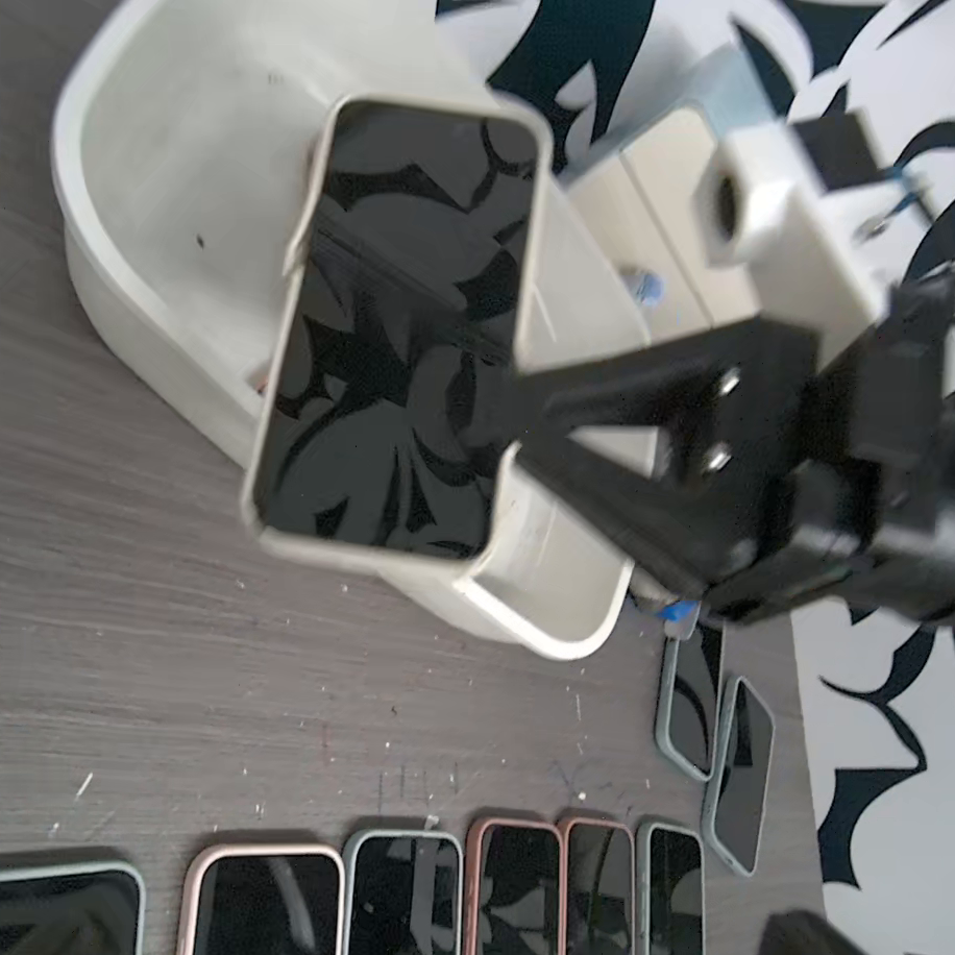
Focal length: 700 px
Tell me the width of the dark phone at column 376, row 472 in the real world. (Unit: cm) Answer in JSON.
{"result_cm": 6.5}
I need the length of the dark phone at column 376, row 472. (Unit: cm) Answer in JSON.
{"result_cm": 13.6}
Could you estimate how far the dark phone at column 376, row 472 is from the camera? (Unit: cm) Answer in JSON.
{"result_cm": 19.7}
